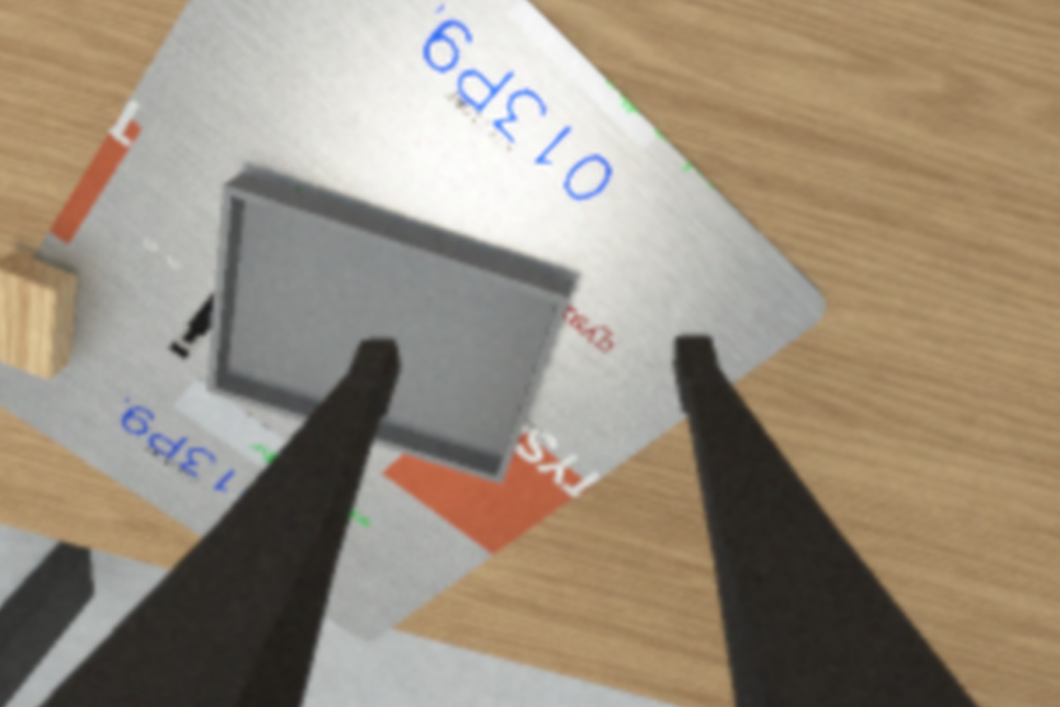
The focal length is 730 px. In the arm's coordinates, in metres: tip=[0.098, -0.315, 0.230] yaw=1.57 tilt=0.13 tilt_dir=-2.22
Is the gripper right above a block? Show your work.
Block: at (29, 313)
Where the gripper would land: (591, 144)
Error right in the image ≈ -0.275 m
Error up in the image ≈ -0.085 m
Image right, in the arm's axes = (cos(yaw), sin(yaw)) = (cos(1.57), sin(1.57)) = (0.001, 1.000)
Image up, in the arm's axes = (-sin(yaw), cos(yaw)) = (-1.000, 0.001)
Move = error right * image right + error up * image up = -0.275 * (0.001, 1.000) + (-0.085) * (-1.000, 0.001) = (0.085, -0.275) m
Goal = tip + move = (0.098, -0.315) + (0.085, -0.275) = (0.183, -0.590) m
Distance to move = sqrt(0.085^2 + (-0.275)^2) = 0.288 m
Lined up (within 0.02 m)? 0.288 >= 0.02, so no
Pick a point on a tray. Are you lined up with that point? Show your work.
Tray: at (355, 292)
Where the gripper would land: (591, 144)
Error right in the image ≈ -0.113 m
Error up in the image ≈ -0.074 m
Image right, in the arm's axes = (cos(yaw), sin(yaw)) = (cos(1.57), sin(1.57)) = (0.001, 1.000)
Image up, in the arm's axes = (-sin(yaw), cos(yaw)) = (-1.000, 0.001)
Move = error right * image right + error up * image up = -0.113 * (0.001, 1.000) + (-0.074) * (-1.000, 0.001) = (0.074, -0.113) m
Goal = tip + move = (0.098, -0.315) + (0.074, -0.113) = (0.172, -0.428) m
Distance to move = sqrt(0.074^2 + (-0.113)^2) = 0.135 m
Lined up (within 0.02 m)? 0.135 >= 0.02, so no
